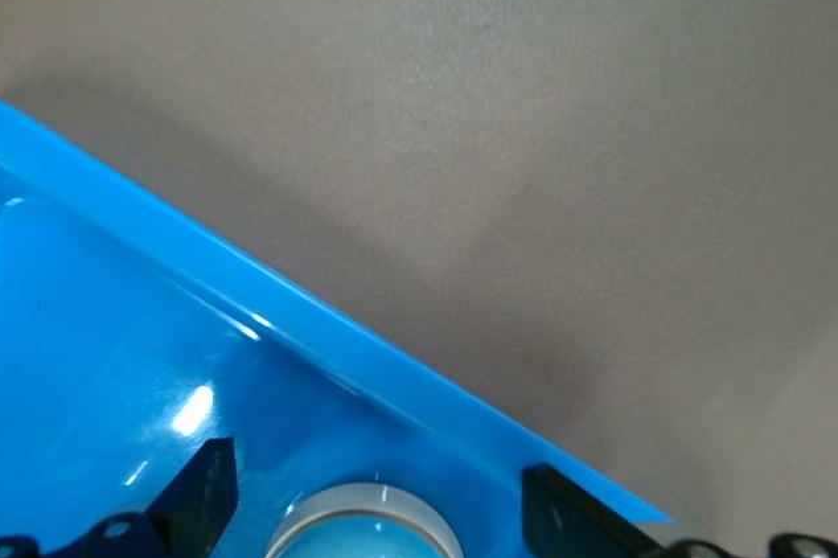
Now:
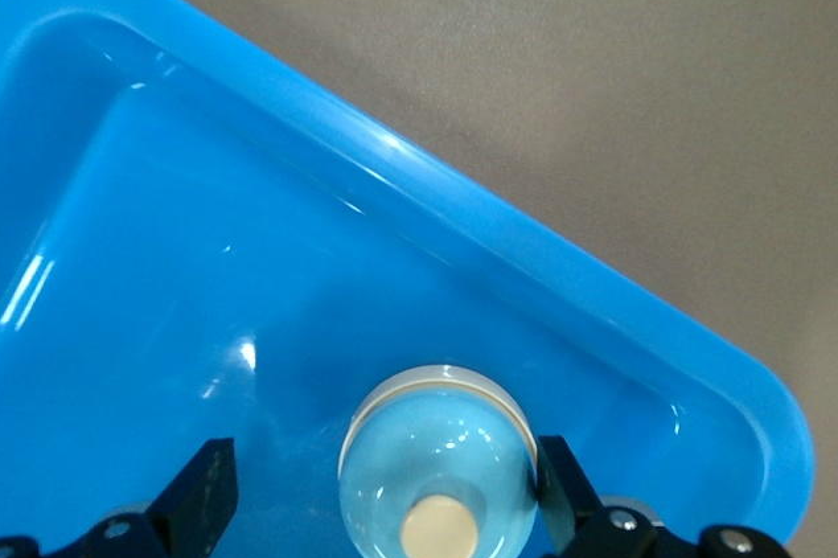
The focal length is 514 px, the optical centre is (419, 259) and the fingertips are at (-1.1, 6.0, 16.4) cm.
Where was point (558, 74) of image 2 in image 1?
[474, 195]
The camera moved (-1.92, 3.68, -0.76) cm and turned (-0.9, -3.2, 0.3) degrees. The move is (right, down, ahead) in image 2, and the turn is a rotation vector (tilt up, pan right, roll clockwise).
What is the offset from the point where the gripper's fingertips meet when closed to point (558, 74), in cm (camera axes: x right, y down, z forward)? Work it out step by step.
In image 1: (474, 195)
Lens distortion: small
Corrected for the turn = (474, 195) rotated by (0.9, 3.2, -0.3) degrees = (503, 186)
Disparity in y = 186 - 74 = 112 px
Pixels from centre = 186 - 259 = -73 px
Depth = (focal length · move down - pixels from centre · move ahead) / disparity = (514 · 3.68 - (-73) · (-0.76)) / 112 = (1891.52 - 55.48) / 112 = 1836.04 / 112 = 16.4 cm
Right of the camera = (x - centre x) · depth / focal length = (558 - 419) · 16.4 / 514 = 4.4 cm
Down from the camera = (y - centre y) · depth / focal length = (74 - 259) · 16.4 / 514 = -5.9 cm
Offset = (right, down, depth) - fingertips = (4.4, -5.9, 16.4) - (-1.1, 6.0, 16.4) = (5.5, -11.9, 0.0) cm
Would the fingertips close on that exact spot? no
